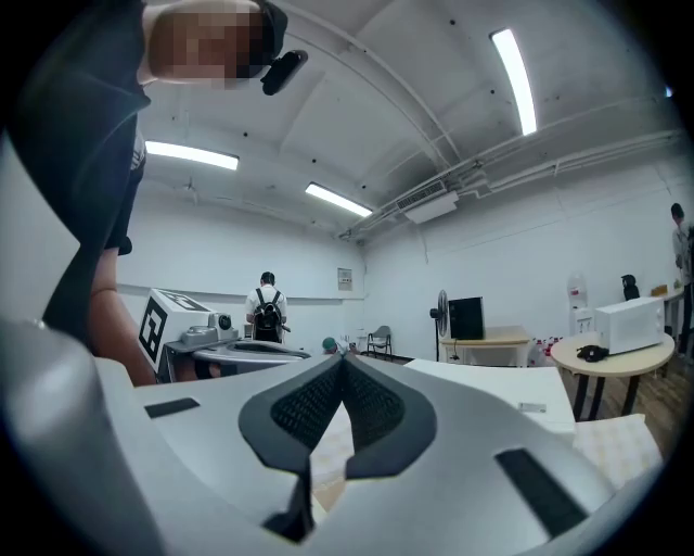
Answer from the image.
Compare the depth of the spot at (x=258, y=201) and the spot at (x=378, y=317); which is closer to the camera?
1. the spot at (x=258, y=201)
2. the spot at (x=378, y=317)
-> 1
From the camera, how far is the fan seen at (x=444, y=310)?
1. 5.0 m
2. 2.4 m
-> 2
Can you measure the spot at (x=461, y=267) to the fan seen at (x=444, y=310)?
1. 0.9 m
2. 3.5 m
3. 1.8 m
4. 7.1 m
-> 1
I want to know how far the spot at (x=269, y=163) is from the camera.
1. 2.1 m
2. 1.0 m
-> 1
